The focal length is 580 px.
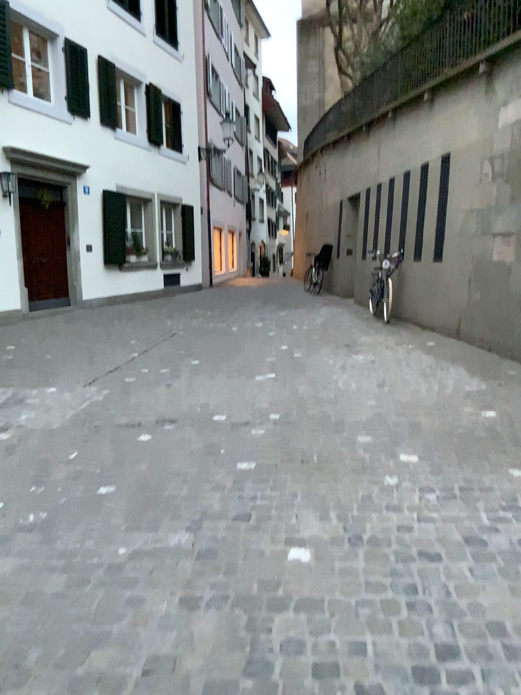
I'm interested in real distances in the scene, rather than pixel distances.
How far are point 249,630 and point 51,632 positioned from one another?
690 mm

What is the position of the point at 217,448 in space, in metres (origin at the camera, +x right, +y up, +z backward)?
(-0.28, -0.72, -3.86)

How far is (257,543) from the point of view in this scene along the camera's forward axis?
2.56m

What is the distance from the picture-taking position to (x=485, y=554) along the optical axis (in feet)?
7.93

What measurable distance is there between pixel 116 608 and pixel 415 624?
1.07 metres

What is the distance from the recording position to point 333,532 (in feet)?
8.66

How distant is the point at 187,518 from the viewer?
9.28 feet

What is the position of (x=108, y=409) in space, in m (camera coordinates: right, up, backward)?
(-1.28, -0.60, -4.90)

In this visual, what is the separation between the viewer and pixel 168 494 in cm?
313

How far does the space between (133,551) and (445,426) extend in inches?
98.0

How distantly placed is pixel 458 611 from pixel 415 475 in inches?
50.1

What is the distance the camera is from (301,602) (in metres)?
2.12

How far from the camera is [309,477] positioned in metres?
3.29

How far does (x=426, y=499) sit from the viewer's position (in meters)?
2.96

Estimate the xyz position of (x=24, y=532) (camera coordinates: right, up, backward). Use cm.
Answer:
(-113, -93, -279)

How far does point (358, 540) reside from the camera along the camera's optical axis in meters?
2.56
